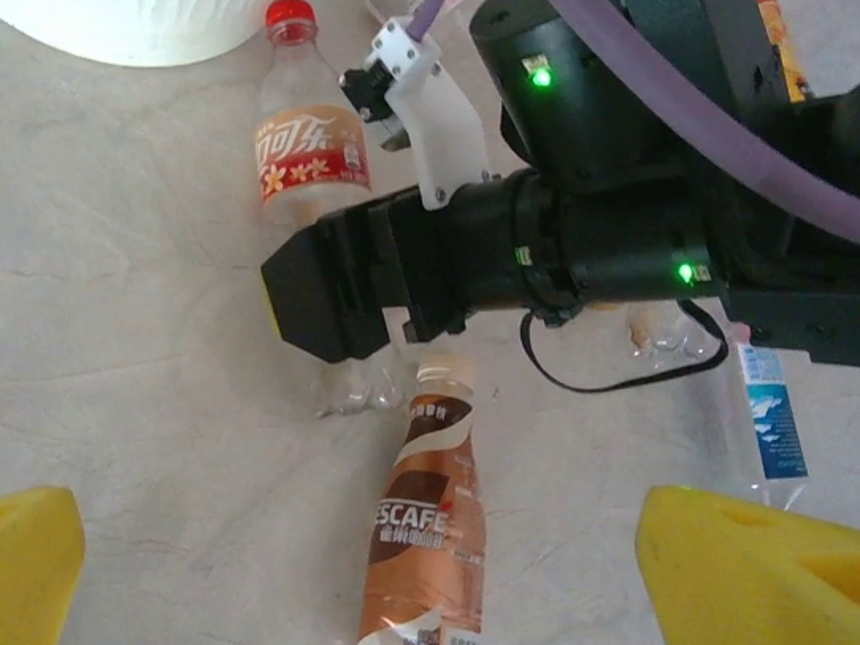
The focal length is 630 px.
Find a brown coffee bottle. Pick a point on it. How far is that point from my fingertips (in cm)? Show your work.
Where the fingertips would meet: pixel (359, 519), depth ≈ 9.3 cm
Brown coffee bottle: pixel (430, 537), depth ≈ 30.1 cm
Forward = object depth − fingertip depth = 30.1 − 9.3 = 20.8 cm
Right of the fingertips ≈ 3.6 cm
Down from the fingertips ≈ 8.8 cm
Straight-line distance = √(forward² + right² + down²) = √(20.8² + 3.6² + 8.8²) = 22.9 cm
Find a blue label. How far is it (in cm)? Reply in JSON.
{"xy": [775, 415], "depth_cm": 41.8}
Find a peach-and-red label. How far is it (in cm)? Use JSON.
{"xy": [308, 156], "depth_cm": 32.3}
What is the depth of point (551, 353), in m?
0.427
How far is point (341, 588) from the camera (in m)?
0.331
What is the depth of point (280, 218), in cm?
33.3
